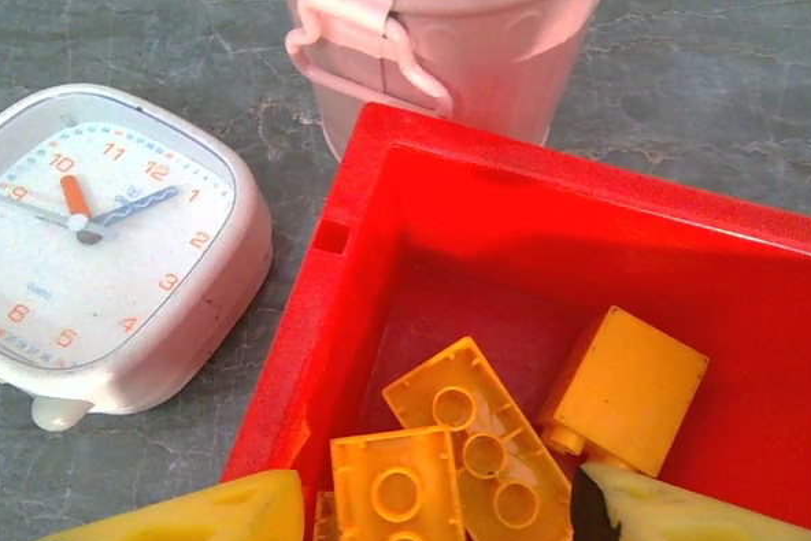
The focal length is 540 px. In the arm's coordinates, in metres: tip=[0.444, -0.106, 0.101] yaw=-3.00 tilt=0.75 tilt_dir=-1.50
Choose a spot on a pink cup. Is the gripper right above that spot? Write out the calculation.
Pink cup: at (447, 36)
Spot straight below the gripper: (423, 485)
Gap right in the image ≈ 0.003 m
Gap up in the image ≈ 0.093 m
Image right, in the arm's axes = (cos(yaw), sin(yaw)) = (cos(-3.00), sin(-3.00)) = (-0.990, -0.141)
Image up, in the arm's axes = (-sin(yaw), cos(yaw)) = (0.141, -0.990)
Move = gap right × image right + gap up × image up = 0.003 × (-0.990, -0.141) + 0.093 × (0.141, -0.990) = (0.010, -0.092) m
New position = tip + move = (0.444, -0.106) + (0.010, -0.092) = (0.454, -0.198) m
Length of the move = √(0.010² + (-0.092)²) = 0.093 m
Lined up (within 0.02 m)? 0.093 ≥ 0.02, so no
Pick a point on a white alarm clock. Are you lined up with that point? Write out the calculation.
White alarm clock: at (111, 240)
Spot straight below the gripper: (423, 485)
Gap right in the image ≈ -0.094 m
Gap up in the image ≈ 0.070 m
Image right, in the arm's axes = (cos(yaw), sin(yaw)) = (cos(-3.00), sin(-3.00)) = (-0.990, -0.141)
Image up, in the arm's axes = (-sin(yaw), cos(yaw)) = (0.141, -0.990)
Move = gap right × image right + gap up × image up = -0.094 × (-0.990, -0.141) + 0.070 × (0.141, -0.990) = (0.103, -0.056) m
New position = tip + move = (0.444, -0.106) + (0.103, -0.056) = (0.547, -0.162) m
Length of the move = √(0.103² + (-0.056)²) = 0.117 m
Lined up (within 0.02 m)? 0.117 ≥ 0.02, so no
